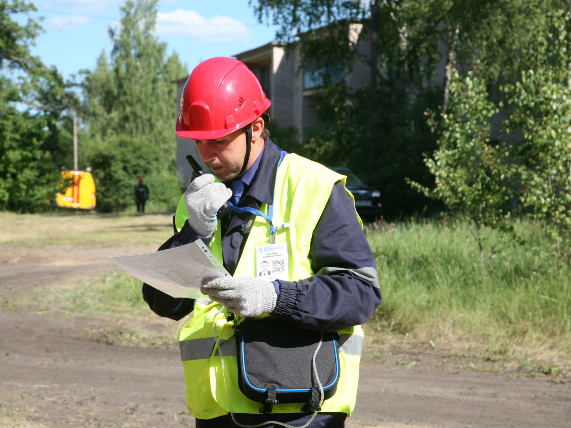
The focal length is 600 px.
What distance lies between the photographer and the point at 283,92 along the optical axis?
40160 millimetres

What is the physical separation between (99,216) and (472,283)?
80.3ft

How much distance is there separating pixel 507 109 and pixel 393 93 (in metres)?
15.0

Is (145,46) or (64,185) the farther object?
(145,46)

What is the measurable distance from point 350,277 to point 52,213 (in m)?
31.1

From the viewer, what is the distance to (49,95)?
1155 inches

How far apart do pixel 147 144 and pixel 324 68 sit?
486 inches

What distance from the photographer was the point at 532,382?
5.12m

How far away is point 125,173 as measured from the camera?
34759 millimetres

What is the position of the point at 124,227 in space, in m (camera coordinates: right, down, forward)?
(-5.63, 0.47, 20.89)

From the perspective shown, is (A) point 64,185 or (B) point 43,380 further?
(A) point 64,185

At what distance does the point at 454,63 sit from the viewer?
76.0ft

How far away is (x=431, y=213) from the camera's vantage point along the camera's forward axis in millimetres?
19831

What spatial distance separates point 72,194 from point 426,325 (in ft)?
105

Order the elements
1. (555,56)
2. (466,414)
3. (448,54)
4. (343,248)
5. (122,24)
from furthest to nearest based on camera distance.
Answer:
(122,24)
(448,54)
(555,56)
(466,414)
(343,248)

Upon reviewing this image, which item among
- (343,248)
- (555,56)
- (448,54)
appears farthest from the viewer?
(448,54)

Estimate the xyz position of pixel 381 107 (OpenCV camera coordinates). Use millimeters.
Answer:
(3683, -4080, 23095)

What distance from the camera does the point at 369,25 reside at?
23322mm

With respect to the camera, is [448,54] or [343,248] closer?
[343,248]

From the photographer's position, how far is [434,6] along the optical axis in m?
21.5

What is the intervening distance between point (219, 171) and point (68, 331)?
5.80m

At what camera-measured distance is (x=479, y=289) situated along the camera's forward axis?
6850 mm

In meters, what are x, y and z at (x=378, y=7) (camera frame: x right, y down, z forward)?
(3.30, -7.39, 21.49)
